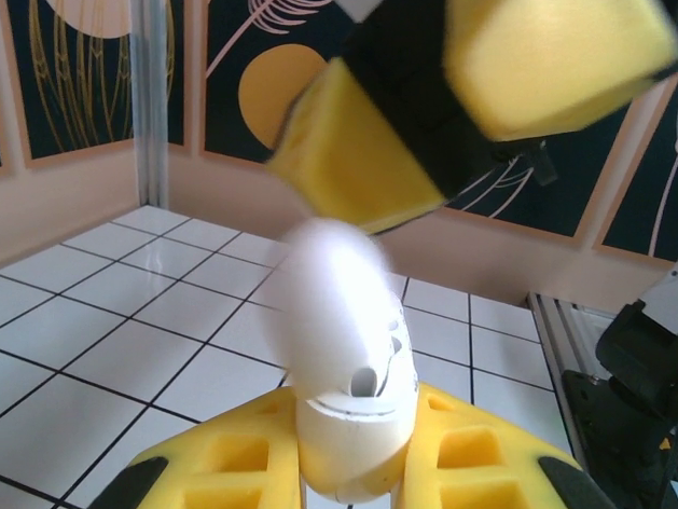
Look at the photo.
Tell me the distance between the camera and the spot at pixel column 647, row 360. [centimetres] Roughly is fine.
Approx. 37 centimeters
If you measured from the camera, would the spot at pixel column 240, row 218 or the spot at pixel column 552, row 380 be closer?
The spot at pixel column 552, row 380
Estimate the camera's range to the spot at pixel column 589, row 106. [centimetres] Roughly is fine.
Approx. 8 centimeters
